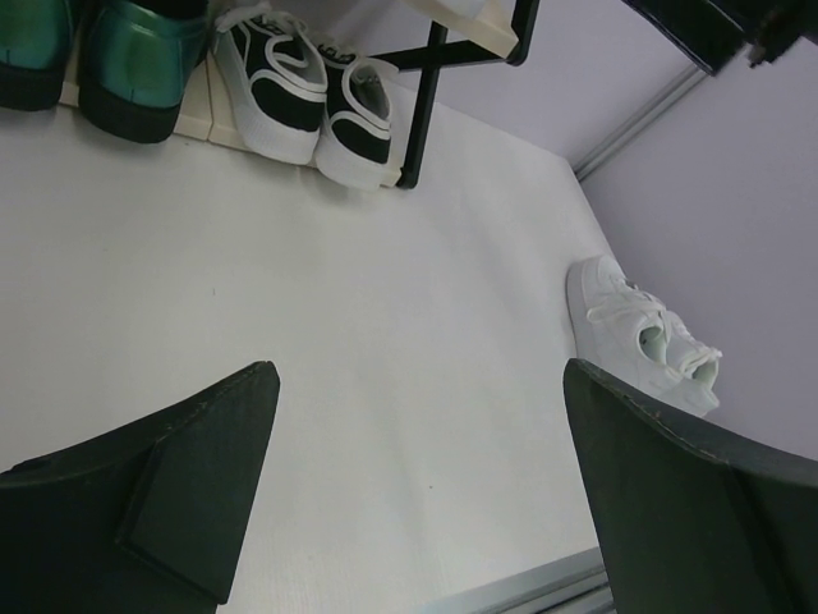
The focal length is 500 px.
**To push the black-and-white sneaker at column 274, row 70 toward the green shoe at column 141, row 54, which side of the black-and-white sneaker does my hand go on, right or left, from the camera's view?**
right

**If the green shoe tows the black-and-white sneaker behind it, which way is the pair heading in the image, right or left?**
left

